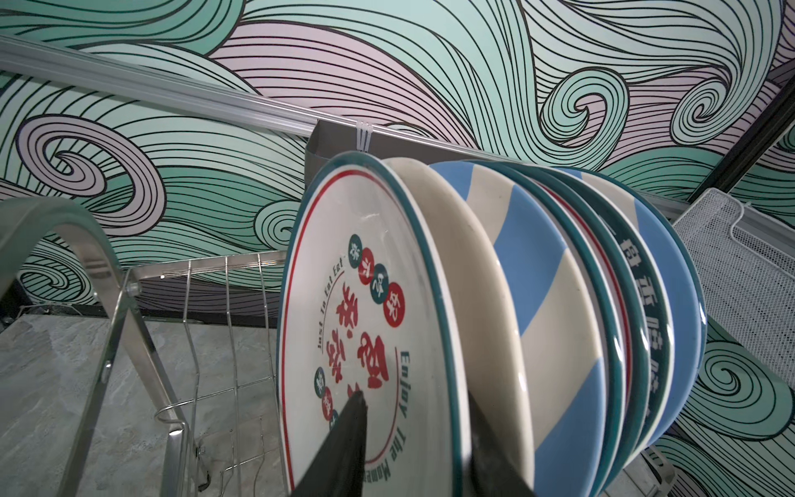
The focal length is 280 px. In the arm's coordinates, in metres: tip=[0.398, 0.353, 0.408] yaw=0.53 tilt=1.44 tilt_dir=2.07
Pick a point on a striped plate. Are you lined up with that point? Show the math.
Striped plate: at (529, 266)
Spot straight below the gripper: (405, 404)
Error right in the picture ≈ 0.045 m
Error up in the picture ≈ 0.041 m
Picture right, in the arm's axes = (cos(yaw), sin(yaw)) = (cos(0.53), sin(0.53)) = (0.863, 0.506)
Picture up, in the arm's axes = (-sin(yaw), cos(yaw)) = (-0.506, 0.863)
Move = error right × picture right + error up × picture up = 0.045 × (0.863, 0.506) + 0.041 × (-0.506, 0.863) = (0.018, 0.058) m
Goal = tip + move = (0.398, 0.353) + (0.018, 0.058) = (0.416, 0.411) m
Length of the move = √(0.018² + 0.058²) = 0.061 m
Lined up (within 0.02 m)? 0.061 ≥ 0.02, so no
